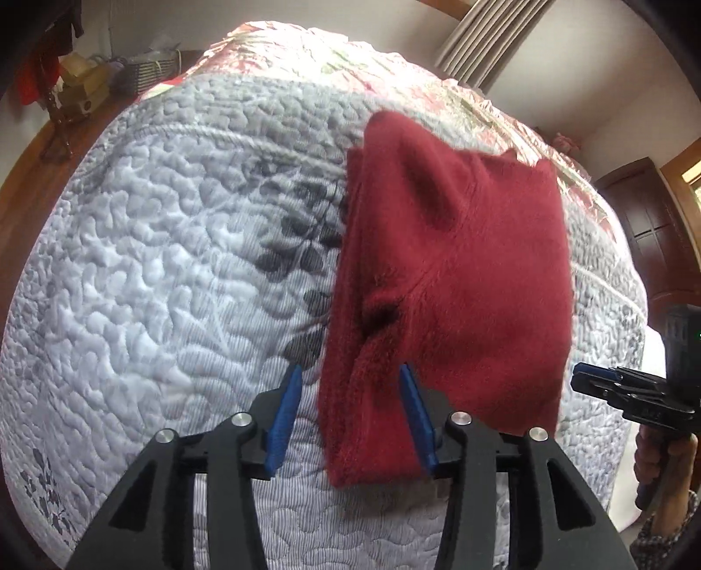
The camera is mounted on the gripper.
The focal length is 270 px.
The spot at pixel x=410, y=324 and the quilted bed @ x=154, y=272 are 173 millimetres apart.
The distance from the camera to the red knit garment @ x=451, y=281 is 151 millimetres.
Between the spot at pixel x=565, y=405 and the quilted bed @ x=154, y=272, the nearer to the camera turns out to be the quilted bed @ x=154, y=272.
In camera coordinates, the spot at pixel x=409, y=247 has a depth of 156 millimetres.
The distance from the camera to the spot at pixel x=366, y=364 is 138 millimetres.
